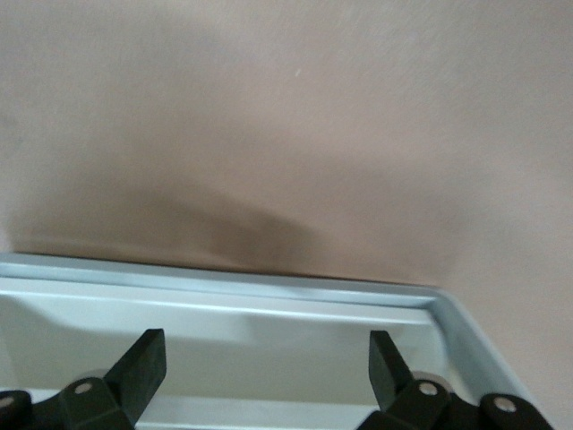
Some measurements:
Depth to the pale rimmed drawer located at 269,288, please. Measure in cm. A rough figure will do.
20
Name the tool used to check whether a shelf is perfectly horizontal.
A spirit level
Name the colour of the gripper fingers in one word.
Black
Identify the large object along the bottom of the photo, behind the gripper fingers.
It is a pale container with a raised rim and a rounded corner, like a tray or drawer.
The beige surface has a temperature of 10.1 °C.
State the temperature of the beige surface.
10.1 °C
How far is the spot at 121,394 from where the picture was taken (cm)? A rough figure will do.
11
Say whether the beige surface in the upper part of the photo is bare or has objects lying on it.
The beige surface is bare, with only shadows across it.
